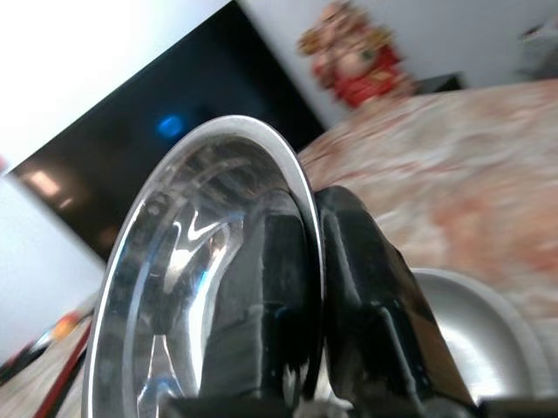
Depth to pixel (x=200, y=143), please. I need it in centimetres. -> 15.2 centimetres
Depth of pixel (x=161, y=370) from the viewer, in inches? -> 6.8 inches
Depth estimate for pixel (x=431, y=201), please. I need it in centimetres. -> 41.2 centimetres
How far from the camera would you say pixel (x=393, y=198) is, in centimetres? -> 46.6 centimetres
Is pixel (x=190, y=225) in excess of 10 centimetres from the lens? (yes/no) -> Yes
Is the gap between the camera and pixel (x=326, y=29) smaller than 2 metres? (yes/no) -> Yes
